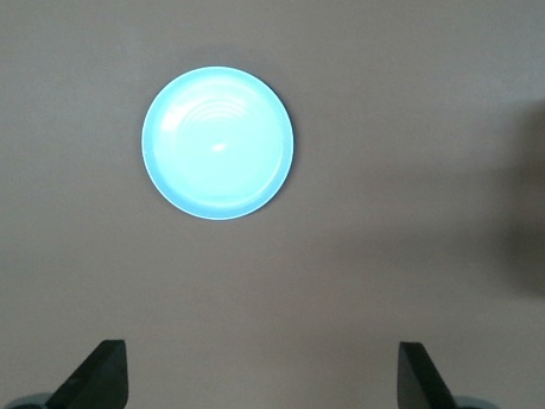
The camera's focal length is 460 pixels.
Find the true width of the light blue plate. Answer in centimeters. 18.6 centimetres.
camera to the light blue plate distance pls
Answer in centimeters. 56.9 centimetres.
